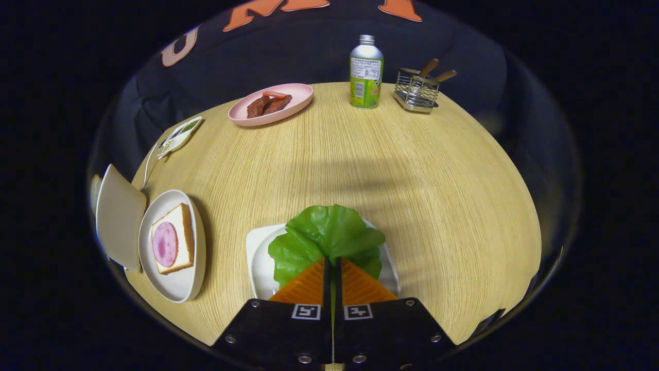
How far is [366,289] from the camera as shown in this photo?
0.288 ft

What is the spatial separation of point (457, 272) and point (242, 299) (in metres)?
0.242

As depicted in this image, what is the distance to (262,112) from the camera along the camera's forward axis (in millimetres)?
293

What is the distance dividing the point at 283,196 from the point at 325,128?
15.8 centimetres

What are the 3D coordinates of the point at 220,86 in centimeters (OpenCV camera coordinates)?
(-46.7, -49.8, 43.3)

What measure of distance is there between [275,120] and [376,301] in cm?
33.5

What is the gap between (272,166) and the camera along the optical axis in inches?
9.11

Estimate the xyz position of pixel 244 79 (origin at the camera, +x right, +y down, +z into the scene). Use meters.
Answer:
(-0.337, -0.493, 0.428)

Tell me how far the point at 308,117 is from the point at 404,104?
0.670ft

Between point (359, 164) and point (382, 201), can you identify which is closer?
point (382, 201)

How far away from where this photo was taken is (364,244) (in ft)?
0.465

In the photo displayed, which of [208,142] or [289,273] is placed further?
[208,142]

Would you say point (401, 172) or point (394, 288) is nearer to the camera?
point (394, 288)

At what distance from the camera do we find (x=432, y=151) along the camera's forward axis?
0.229 metres

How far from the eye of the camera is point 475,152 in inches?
8.94

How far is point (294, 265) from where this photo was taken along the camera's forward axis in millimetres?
134

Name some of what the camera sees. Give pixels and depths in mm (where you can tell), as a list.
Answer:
- white square tray [256,252]: 152 mm
- small patterned dish [179,136]
- pink oval plate [298,95]: 353 mm
- lettuce leaf [325,237]: 147 mm
- table [360,165]: 221 mm
- wire holder [416,91]

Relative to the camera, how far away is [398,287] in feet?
0.420
